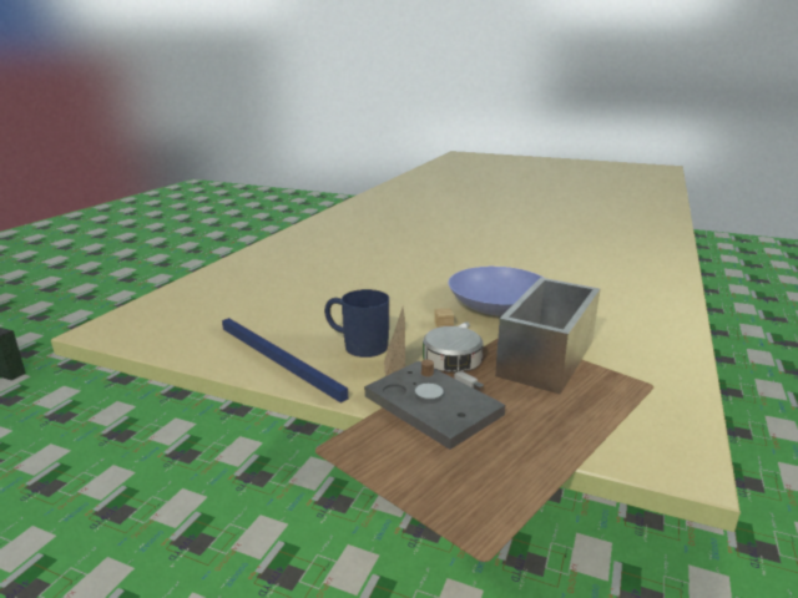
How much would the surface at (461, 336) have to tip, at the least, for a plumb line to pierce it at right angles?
around 0°
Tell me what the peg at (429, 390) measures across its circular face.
around 1.3 inches
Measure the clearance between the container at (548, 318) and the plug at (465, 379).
around 1.5 inches
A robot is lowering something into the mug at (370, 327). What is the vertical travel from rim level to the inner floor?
around 2.9 inches
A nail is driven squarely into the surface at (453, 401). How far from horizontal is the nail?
around 90°
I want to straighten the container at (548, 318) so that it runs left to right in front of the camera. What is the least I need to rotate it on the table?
around 60°
